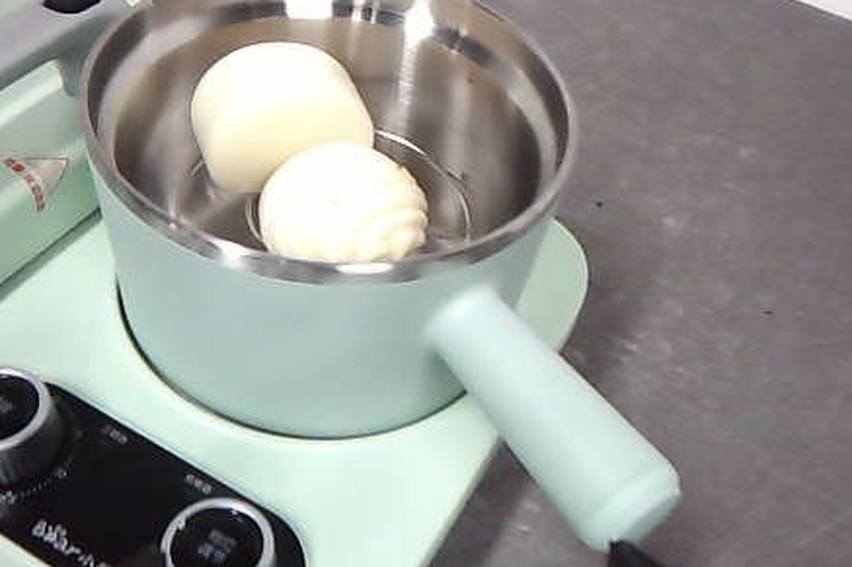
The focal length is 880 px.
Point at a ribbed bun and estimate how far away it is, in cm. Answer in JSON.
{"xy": [342, 203], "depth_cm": 28.1}
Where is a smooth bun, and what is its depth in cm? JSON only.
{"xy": [277, 108], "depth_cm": 30.3}
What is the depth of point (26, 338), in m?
0.314
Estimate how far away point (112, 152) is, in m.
0.269
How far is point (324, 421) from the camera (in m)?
0.294
